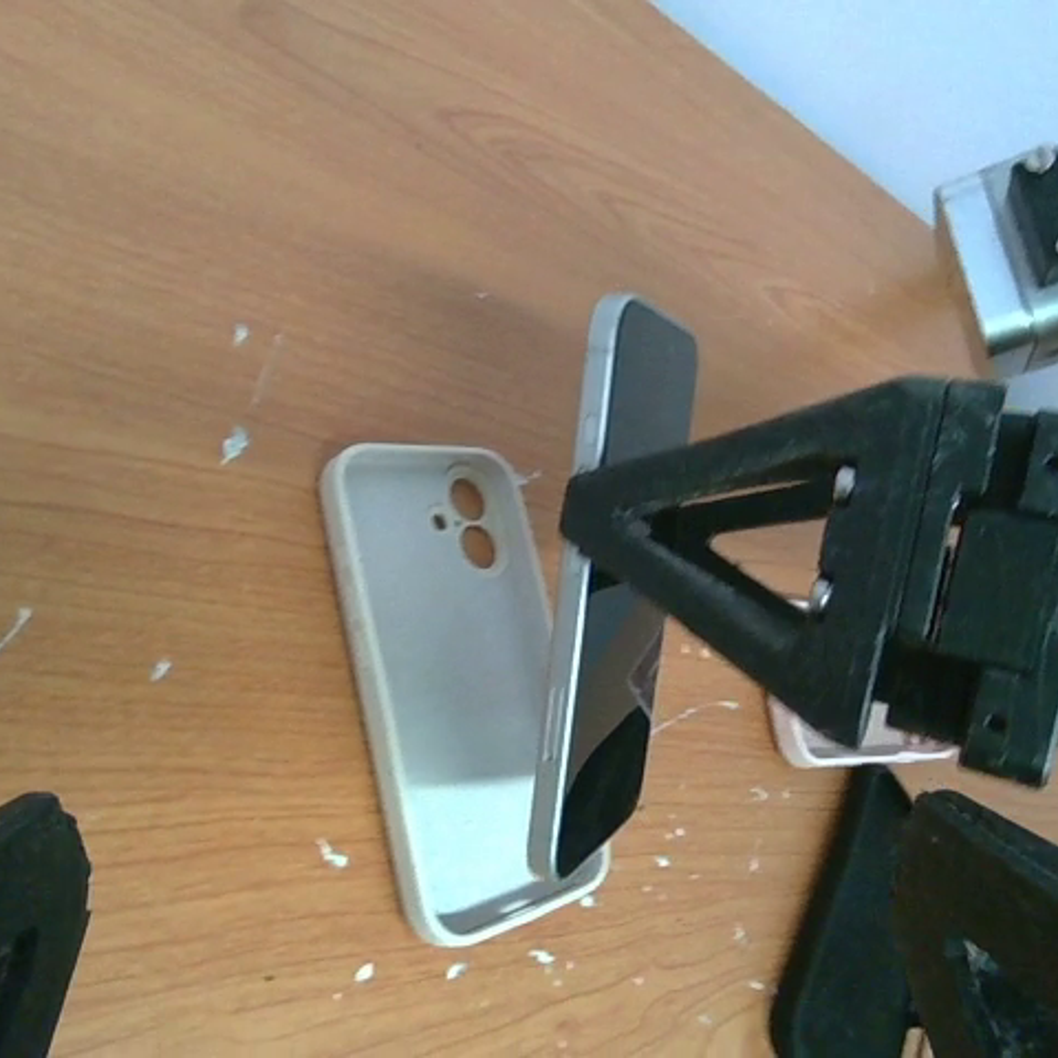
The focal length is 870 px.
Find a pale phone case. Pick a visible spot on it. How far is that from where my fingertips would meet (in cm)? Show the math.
Where the fingertips would meet: at (488, 847), depth ~ 9.5 cm
Pale phone case: at (450, 633), depth ~ 28.3 cm
Ahead = object depth - fingertip depth = 28.3 - 9.5 = 18.8 cm
Right of the fingertips ~ -1.0 cm
Down from the fingertips ~ -0.1 cm
Total distance = sqrt(ahead**2 + right**2 + down**2) = sqrt(18.8**2 + (-1.0)**2 + (-0.1)**2) = 18.8 cm
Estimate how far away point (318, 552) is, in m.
0.26
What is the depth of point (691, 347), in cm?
24.1
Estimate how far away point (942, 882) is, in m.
0.08
